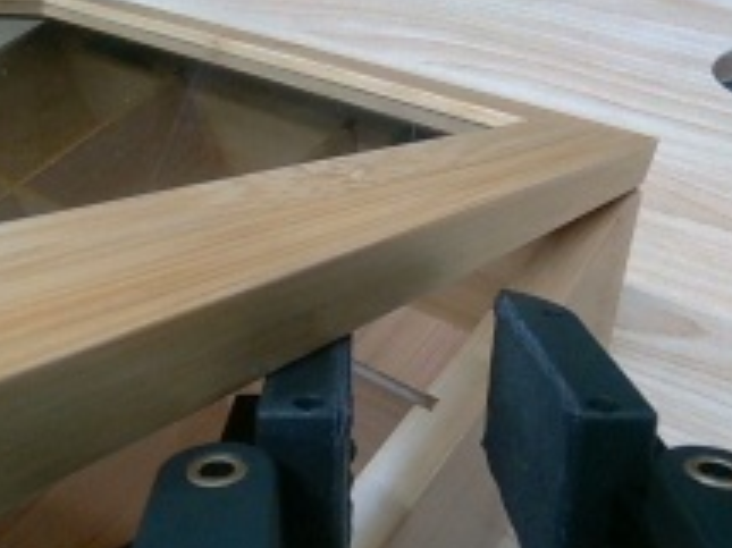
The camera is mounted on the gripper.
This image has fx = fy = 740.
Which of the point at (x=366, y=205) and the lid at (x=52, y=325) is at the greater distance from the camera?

the point at (x=366, y=205)

